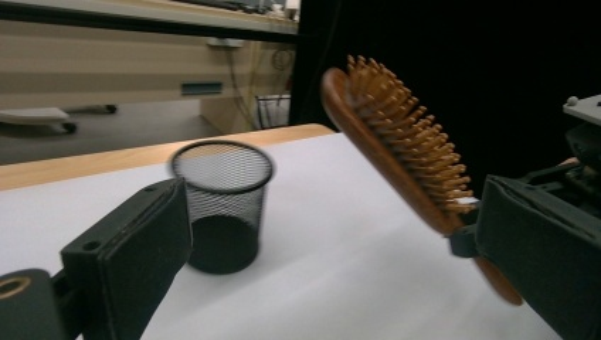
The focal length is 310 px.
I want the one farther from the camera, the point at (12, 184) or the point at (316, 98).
point at (316, 98)
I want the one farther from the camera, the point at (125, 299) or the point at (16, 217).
point at (16, 217)
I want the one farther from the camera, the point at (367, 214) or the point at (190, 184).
point at (367, 214)
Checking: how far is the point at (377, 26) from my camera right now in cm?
141.3
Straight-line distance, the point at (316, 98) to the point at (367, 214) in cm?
117.9
